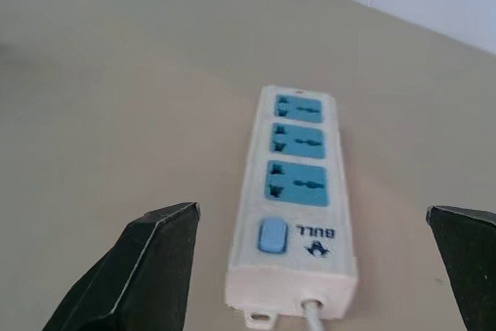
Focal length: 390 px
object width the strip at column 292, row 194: 5.5 cm
